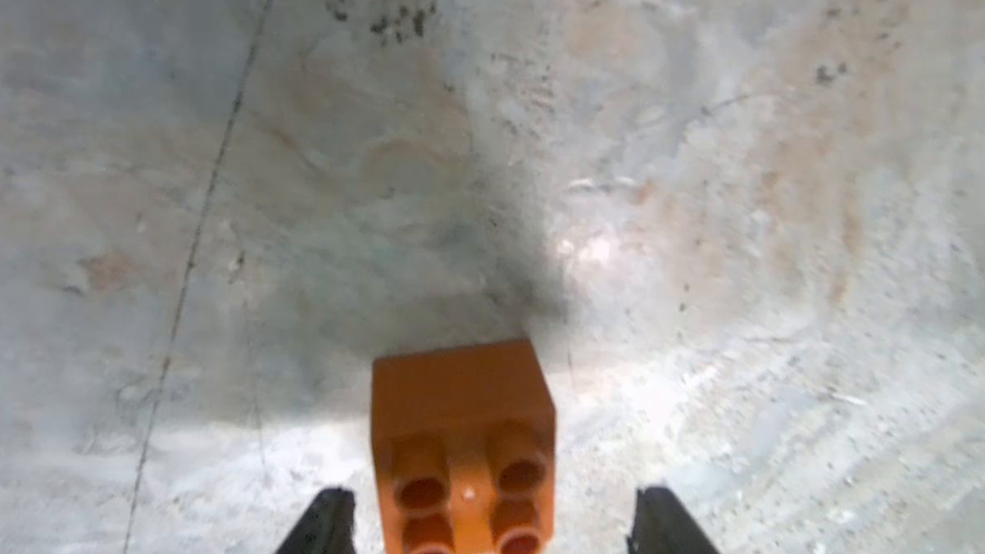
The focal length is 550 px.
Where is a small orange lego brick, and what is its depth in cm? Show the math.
Position in the image: (461, 405)
Edge pixels: (376, 474), (554, 450)
Apparent span = √((554 − 376)² + (474 − 450)²) = 180 px
True span ≈ 3.0 cm
Distance = focal length × true span / apparent span = 550 × 3.0 / 180 = 9.2 cm
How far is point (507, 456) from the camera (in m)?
0.091
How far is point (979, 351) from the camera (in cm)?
13.7
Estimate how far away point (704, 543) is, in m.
0.077
